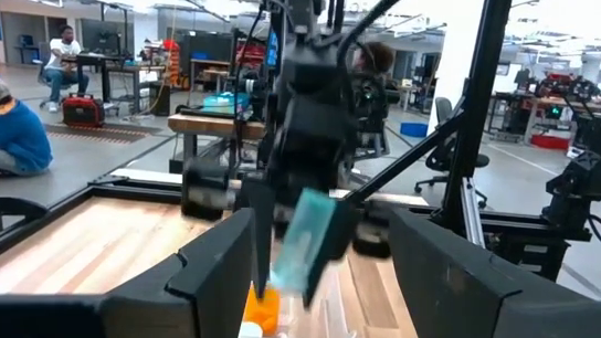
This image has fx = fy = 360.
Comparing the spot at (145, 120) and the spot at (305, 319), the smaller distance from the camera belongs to the spot at (305, 319).
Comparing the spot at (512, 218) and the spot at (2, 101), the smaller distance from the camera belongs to the spot at (512, 218).
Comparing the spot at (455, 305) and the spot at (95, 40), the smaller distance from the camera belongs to the spot at (455, 305).
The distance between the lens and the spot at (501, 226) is 750 mm.
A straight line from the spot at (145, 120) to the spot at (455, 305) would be 5522 mm long.
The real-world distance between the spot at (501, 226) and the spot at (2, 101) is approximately 3586 mm.
